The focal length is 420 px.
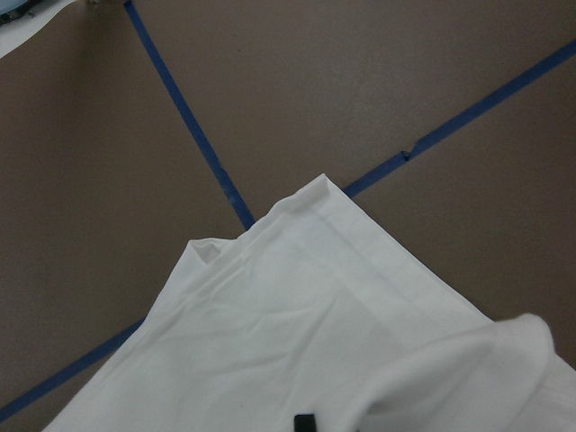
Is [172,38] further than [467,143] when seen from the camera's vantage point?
Yes

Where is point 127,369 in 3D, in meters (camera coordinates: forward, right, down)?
(0.300, -0.117, 0.112)

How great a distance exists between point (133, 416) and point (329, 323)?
0.150m

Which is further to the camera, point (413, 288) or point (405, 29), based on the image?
point (405, 29)

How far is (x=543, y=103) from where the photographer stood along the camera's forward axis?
28.9cm

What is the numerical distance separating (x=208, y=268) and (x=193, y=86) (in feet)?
0.603

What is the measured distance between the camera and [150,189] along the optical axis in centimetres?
36.2

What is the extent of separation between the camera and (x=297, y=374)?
267mm

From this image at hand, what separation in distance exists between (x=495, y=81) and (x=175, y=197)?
0.866ft

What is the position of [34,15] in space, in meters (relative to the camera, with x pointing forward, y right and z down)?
(0.707, -0.435, -0.340)

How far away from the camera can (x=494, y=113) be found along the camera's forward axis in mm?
296

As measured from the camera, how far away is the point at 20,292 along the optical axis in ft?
1.175

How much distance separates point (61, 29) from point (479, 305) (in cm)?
53.0

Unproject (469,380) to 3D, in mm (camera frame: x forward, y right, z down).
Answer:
(237, 103, 95)

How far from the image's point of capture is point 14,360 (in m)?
0.333

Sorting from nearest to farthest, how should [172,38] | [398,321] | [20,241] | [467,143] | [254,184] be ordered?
[398,321]
[467,143]
[254,184]
[20,241]
[172,38]

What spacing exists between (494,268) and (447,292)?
1.29 inches

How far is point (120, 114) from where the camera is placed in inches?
16.08

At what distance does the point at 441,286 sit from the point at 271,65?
0.792ft

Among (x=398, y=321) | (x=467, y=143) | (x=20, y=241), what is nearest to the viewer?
(x=398, y=321)

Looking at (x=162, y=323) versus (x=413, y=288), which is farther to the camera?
(x=162, y=323)

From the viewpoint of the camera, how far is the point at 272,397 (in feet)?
0.873

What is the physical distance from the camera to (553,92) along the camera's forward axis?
289mm
